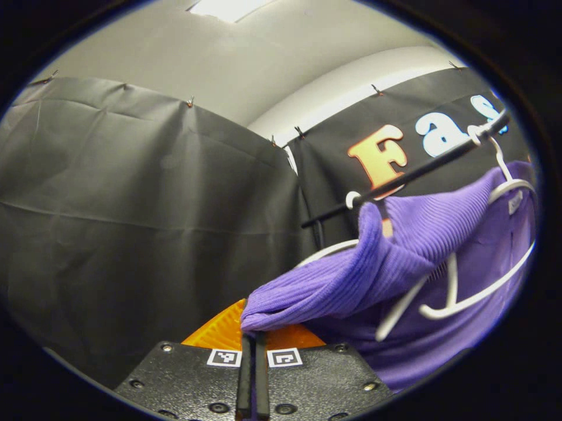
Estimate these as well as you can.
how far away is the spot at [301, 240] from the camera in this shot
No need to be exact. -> About 78 centimeters
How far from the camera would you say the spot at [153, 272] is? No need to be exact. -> About 33 centimeters
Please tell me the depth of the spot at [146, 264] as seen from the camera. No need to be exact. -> About 32 centimeters
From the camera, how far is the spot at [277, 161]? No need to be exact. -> About 95 centimeters
